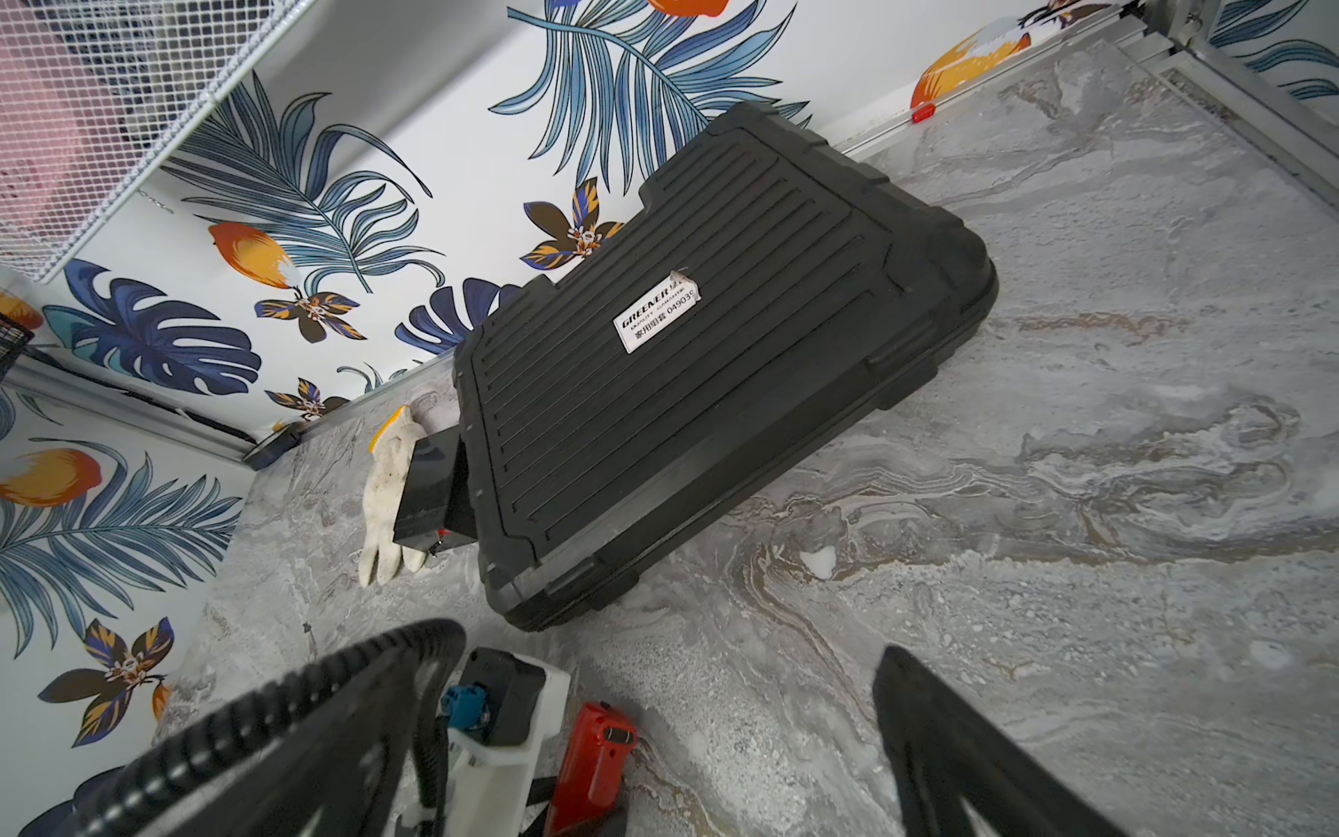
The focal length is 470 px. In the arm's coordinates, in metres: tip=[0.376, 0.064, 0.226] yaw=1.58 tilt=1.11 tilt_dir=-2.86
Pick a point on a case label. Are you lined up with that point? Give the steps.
Case label: pixel (671, 298)
Going straight down, the gripper lands at: (834, 717)
Error right in the picture ≈ -0.053 m
Error up in the picture ≈ 0.241 m
Picture right, in the arm's axes = (cos(yaw), sin(yaw)) = (cos(1.58), sin(1.58)) = (-0.009, 1.000)
Picture up, in the arm's axes = (-sin(yaw), cos(yaw)) = (-1.000, -0.009)
Move = error right · picture right + error up · picture up = -0.053 · (-0.009, 1.000) + 0.241 · (-1.000, -0.009) = (-0.241, -0.055) m
New position = tip + move = (0.376, 0.064) + (-0.241, -0.055) = (0.135, 0.009) m
Distance to move = √((-0.241)² + (-0.055)²) = 0.247 m
Lined up (within 0.02 m)? 0.247 ≥ 0.02, so no
